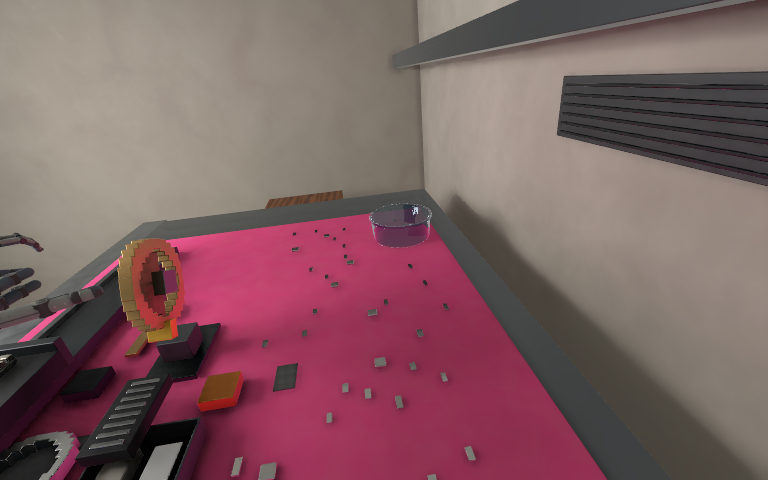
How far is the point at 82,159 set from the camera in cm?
200.4

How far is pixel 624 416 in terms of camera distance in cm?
74.2

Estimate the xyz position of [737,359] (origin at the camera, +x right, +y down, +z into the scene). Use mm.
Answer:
(507, 171, 497)

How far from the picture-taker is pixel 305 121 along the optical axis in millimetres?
2080

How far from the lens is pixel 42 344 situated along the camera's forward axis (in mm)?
657

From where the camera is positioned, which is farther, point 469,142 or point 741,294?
point 469,142

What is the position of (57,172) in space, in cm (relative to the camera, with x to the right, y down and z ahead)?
(-189.9, -39.3, 201.5)

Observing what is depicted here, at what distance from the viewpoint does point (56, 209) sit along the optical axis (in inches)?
82.60

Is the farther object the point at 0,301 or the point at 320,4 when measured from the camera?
the point at 320,4

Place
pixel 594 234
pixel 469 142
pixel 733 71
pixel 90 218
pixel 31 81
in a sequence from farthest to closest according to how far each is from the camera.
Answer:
1. pixel 90 218
2. pixel 31 81
3. pixel 469 142
4. pixel 594 234
5. pixel 733 71

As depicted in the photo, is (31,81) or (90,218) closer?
(31,81)

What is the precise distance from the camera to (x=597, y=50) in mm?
677

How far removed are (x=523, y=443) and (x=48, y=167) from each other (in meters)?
2.705

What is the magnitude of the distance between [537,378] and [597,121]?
0.514 m

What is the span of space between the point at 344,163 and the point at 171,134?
3.313ft

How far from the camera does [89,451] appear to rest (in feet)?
1.586

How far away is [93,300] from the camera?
907 millimetres

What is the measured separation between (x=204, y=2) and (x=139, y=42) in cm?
40.4

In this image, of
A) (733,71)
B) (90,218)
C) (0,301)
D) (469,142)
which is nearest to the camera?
(733,71)

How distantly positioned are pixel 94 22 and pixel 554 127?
2247mm

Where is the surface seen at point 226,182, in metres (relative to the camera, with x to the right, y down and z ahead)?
(-0.984, -0.359, 2.166)

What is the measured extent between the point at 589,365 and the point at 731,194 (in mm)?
515

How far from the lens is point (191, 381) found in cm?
65.8
